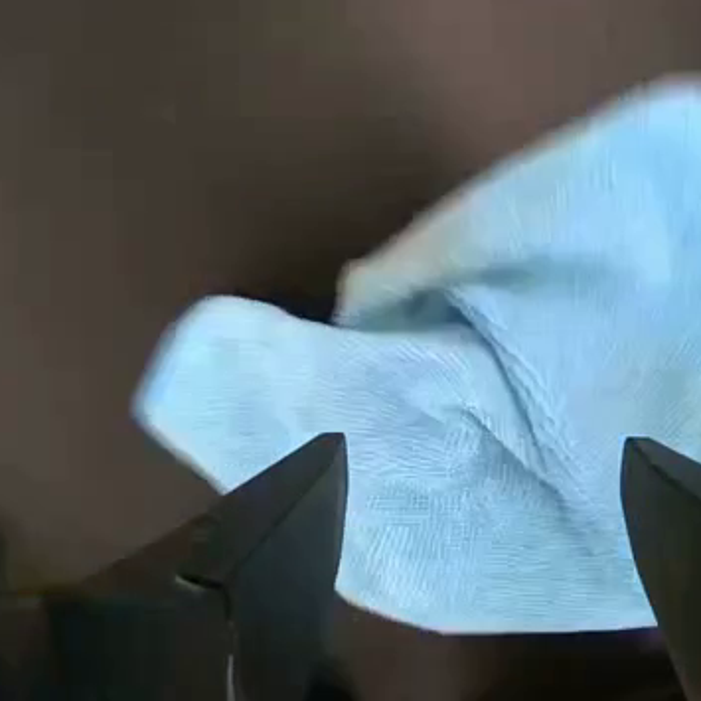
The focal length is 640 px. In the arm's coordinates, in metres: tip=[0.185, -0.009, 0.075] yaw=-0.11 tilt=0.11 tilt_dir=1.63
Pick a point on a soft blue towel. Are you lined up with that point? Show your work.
Soft blue towel: at (587, 403)
Where the gripper would land: (475, 360)
Gap right in the image ≈ 0.033 m
Gap up in the image ≈ -0.014 m
Image right, in the arm's axes = (cos(yaw), sin(yaw)) = (cos(-0.11), sin(-0.11)) = (0.994, -0.110)
Image up, in the arm's axes = (-sin(yaw), cos(yaw)) = (0.110, 0.994)
Move = gap right × image right + gap up × image up = 0.033 × (0.994, -0.110) + (-0.014) × (0.110, 0.994) = (0.031, -0.018) m
Target = tip + move = (0.185, -0.009) + (0.031, -0.018) = (0.216, -0.027) m
Distance to move = √(0.031² + (-0.018)²) = 0.036 m
Lined up (within 0.02 m)? 0.036 ≥ 0.02, so no
